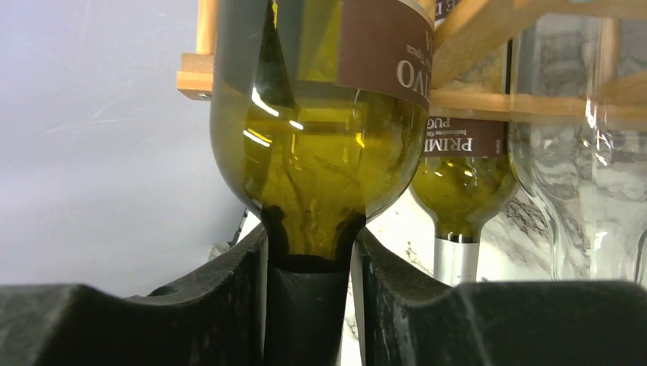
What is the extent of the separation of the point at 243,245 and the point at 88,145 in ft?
1.152

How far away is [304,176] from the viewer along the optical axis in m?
0.103

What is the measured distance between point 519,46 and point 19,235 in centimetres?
49.5

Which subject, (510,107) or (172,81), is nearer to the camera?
(510,107)

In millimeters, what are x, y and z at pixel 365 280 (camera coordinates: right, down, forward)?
(12, 29, 101)

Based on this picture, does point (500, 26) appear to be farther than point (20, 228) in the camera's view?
No

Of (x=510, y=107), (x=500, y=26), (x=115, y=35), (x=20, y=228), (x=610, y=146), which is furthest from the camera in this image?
(x=20, y=228)

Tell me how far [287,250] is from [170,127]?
0.368m

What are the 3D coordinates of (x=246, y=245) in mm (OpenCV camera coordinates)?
(-26, 21, 112)

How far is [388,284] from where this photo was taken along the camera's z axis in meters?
0.077

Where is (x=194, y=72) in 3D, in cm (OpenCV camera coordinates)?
(-6.1, -5.2, 15.3)

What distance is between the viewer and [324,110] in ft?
0.321

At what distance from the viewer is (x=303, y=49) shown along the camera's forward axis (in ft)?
0.310

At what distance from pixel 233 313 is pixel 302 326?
3.4cm

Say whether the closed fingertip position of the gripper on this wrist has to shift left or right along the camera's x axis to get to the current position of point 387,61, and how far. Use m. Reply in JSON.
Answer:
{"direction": "right", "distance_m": 0.024}

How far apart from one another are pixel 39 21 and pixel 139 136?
0.456ft

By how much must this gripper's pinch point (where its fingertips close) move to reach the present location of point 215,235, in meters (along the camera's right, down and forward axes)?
(-0.181, 0.068, 0.412)

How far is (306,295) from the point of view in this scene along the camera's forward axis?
4.32 inches

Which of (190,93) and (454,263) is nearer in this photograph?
(190,93)

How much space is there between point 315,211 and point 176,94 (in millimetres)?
363

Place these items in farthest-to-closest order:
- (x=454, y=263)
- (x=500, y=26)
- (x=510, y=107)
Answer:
(x=454, y=263)
(x=510, y=107)
(x=500, y=26)

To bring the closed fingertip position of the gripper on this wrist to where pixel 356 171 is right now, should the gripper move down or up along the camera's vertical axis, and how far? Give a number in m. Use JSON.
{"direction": "up", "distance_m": 0.023}

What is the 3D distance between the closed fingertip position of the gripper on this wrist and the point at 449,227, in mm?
109

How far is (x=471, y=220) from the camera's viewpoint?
0.210 m

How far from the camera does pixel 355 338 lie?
1.229 ft

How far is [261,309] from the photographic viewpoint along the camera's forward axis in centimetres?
11.8

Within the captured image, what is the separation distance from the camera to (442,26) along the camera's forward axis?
112 mm
